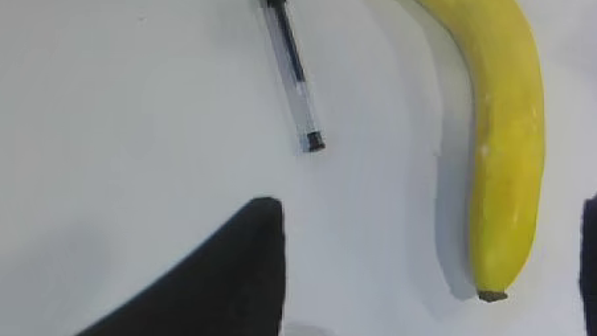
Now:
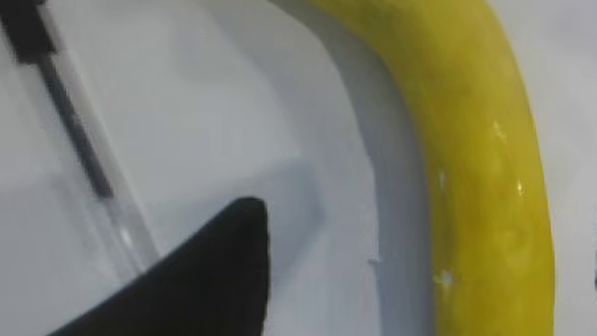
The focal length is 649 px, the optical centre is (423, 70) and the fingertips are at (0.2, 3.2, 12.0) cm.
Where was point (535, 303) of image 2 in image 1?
[534, 168]
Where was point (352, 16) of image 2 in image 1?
[448, 9]
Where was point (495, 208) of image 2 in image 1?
[518, 114]
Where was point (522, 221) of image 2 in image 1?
[532, 125]
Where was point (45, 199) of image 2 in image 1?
[266, 78]
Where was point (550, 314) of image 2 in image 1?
[541, 180]
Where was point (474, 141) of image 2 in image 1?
[509, 78]
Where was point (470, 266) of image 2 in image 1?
[500, 143]
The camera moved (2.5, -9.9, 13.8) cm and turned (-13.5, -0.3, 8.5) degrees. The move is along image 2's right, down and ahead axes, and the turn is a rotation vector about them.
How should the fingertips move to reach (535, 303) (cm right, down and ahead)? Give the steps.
In image 1: (534, 168)
Lens distortion: small
Without the rotation = (534, 168) rotated by (13.5, 0.3, -8.5) degrees = (539, -3)
Parallax in y = -3 - 303 = -306 px
Pixels from centre = -3 - 70 = -73 px
Depth = (focal length * move down - pixels from centre * move ahead) / parallax = (649 * (-9.9) - (-73) * 13.8) / (-306) = (-6425.1 - (-1007.4)) / (-306) = -5417.7 / (-306) = 17.7 cm
Right of the camera = (x - centre x) * depth / focal length = (535 - 423) * 17.7 / 649 = 3.1 cm
Down from the camera = (y - centre y) * depth / focal length = (303 - 70) * 17.7 / 649 = 6.4 cm
Offset = (right, down, depth) - fingertips = (3.1, 6.4, 17.7) - (0.2, 3.2, 12.0) = (2.9, 3.2, 5.7) cm
Between the fingers? no
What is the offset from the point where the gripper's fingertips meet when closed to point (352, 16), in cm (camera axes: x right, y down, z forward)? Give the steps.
In image 1: (448, 9)
Lens distortion: small
Without the rotation = (448, 9) rotated by (13.5, 0.3, -8.5) degrees = (431, -155)
Parallax in y = -155 - 16 = -171 px
Pixels from centre = -155 - 70 = -225 px
Depth = (focal length * move down - pixels from centre * move ahead) / parallax = (649 * (-9.9) - (-225) * 13.8) / (-171) = (-6425.1 - (-3105)) / (-171) = -3320.1 / (-171) = 19.4 cm
Right of the camera = (x - centre x) * depth / focal length = (352 - 423) * 19.4 / 649 = -2.1 cm
Down from the camera = (y - centre y) * depth / focal length = (16 - 70) * 19.4 / 649 = -1.6 cm
Offset = (right, down, depth) - fingertips = (-2.1, -1.6, 19.4) - (0.2, 3.2, 12.0) = (-2.3, -4.8, 7.4) cm
Between the fingers? no
